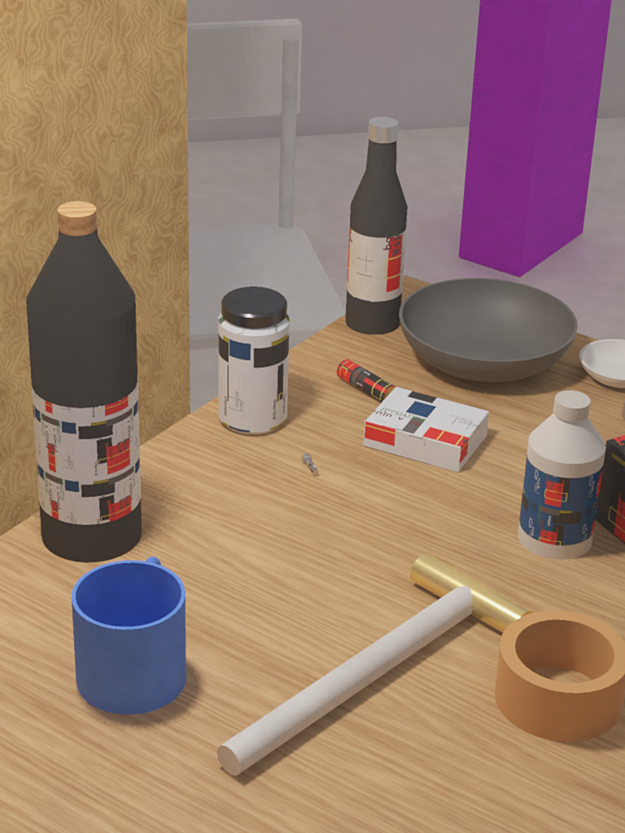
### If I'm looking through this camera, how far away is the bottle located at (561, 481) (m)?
1.43 m.

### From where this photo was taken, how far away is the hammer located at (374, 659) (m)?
1.31 m.

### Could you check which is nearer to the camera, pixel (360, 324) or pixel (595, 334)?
Pixel (360, 324).

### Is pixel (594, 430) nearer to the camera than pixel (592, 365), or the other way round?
Pixel (594, 430).

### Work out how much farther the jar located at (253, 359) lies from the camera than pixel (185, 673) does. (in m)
0.27 m.

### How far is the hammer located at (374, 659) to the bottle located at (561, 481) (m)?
0.24 m.

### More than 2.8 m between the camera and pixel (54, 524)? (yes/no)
No.

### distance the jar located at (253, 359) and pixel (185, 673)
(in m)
0.37 m.

